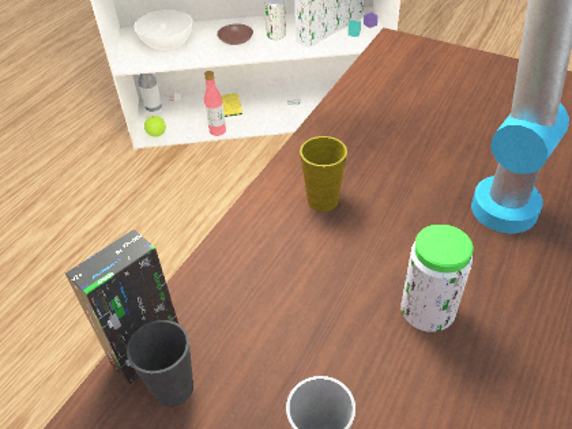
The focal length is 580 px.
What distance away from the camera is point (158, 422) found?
677 mm

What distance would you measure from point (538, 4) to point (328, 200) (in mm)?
385

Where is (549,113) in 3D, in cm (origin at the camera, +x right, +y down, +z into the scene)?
(33.5, -12.8, 73.9)

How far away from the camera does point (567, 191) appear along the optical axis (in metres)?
0.92

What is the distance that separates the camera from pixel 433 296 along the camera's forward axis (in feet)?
2.26

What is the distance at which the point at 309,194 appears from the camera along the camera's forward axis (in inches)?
35.14

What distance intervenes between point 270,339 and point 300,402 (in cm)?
14.4

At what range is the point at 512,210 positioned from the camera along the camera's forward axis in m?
0.85

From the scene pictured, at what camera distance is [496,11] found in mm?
2651

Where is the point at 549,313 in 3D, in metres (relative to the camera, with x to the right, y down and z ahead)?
(0.351, 0.132, 0.761)

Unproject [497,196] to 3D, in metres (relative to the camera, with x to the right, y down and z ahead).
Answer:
(0.312, -0.026, 0.853)

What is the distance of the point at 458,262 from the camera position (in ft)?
2.15

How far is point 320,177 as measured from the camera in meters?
0.85

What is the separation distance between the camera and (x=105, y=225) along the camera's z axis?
179.0 cm

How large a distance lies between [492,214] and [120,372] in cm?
55.8

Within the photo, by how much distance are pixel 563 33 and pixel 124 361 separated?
63.2cm
